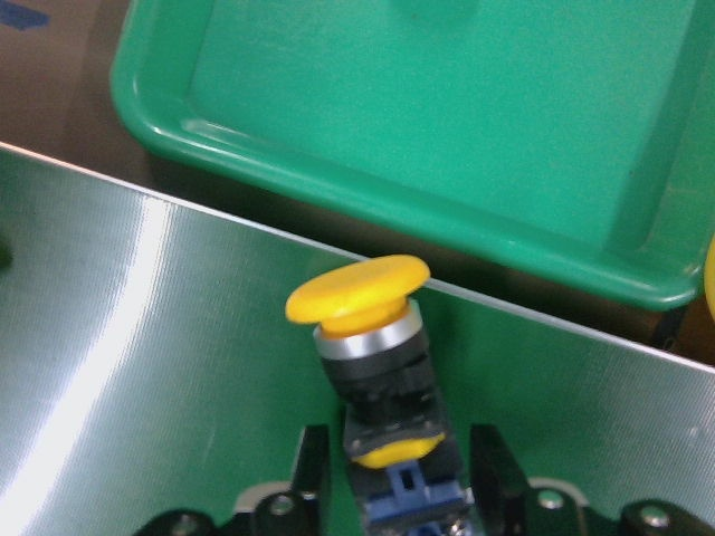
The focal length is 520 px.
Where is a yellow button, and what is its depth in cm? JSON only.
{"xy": [355, 298], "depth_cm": 12.7}
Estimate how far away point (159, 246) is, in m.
0.156
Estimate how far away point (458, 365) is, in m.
0.158
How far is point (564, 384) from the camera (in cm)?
15.8
